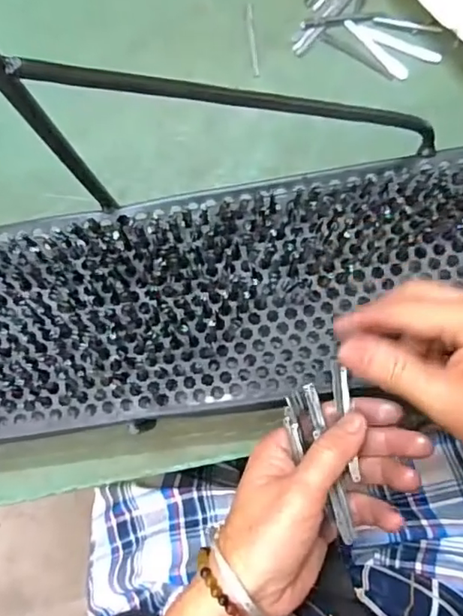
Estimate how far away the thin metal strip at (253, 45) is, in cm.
43.8
